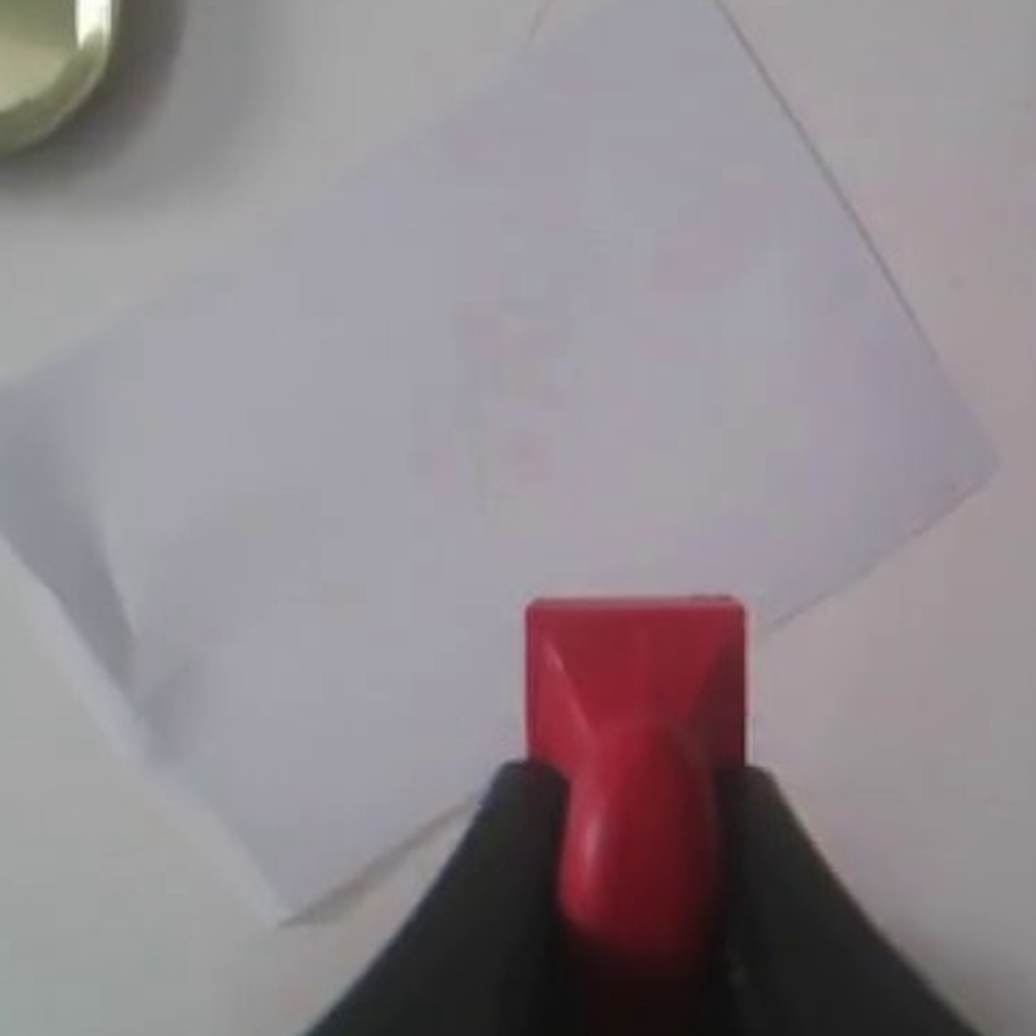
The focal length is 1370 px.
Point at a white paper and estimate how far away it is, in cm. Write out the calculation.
Position in the image: (473, 437)
Edges: (97, 690), (848, 219)
Span in pixels = sqrt((848 - 97)^2 + (690 - 219)^2) = 886 px
Actual span: about 15.5 cm
Distance = focal length * actual span / span in pixels = 1370 * 15.5 / 886 = 24.0 cm
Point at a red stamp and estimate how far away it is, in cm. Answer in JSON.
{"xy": [637, 690], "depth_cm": 11.3}
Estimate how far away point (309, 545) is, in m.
0.240
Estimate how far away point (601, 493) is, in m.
0.243
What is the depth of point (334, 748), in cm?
24.0
